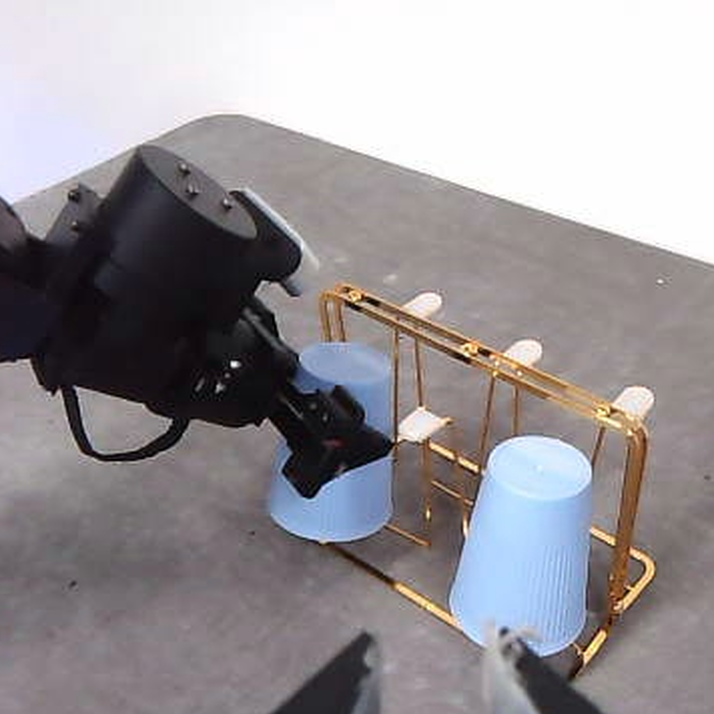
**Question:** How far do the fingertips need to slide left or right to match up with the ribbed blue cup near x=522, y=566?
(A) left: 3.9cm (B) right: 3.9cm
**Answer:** B

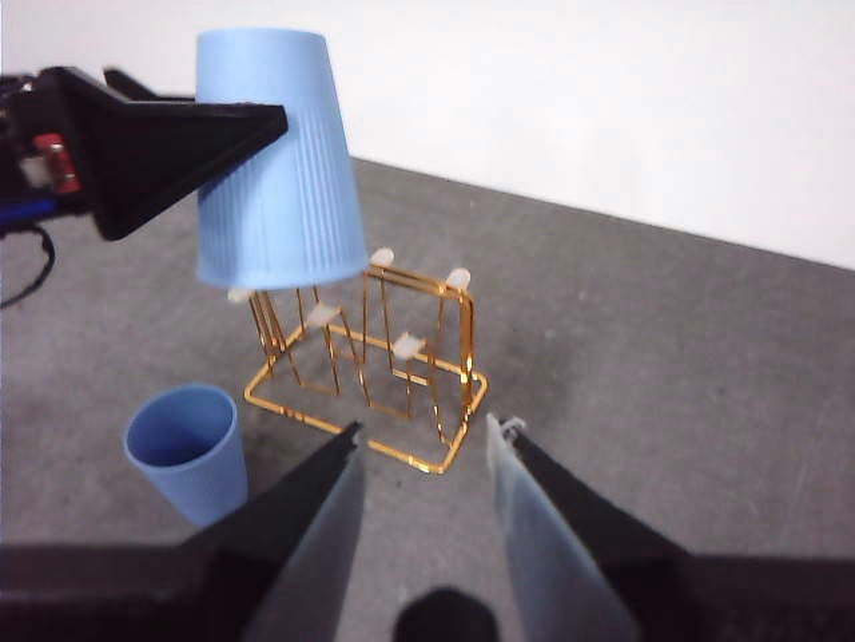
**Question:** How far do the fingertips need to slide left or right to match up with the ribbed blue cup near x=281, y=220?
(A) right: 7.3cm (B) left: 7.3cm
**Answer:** B

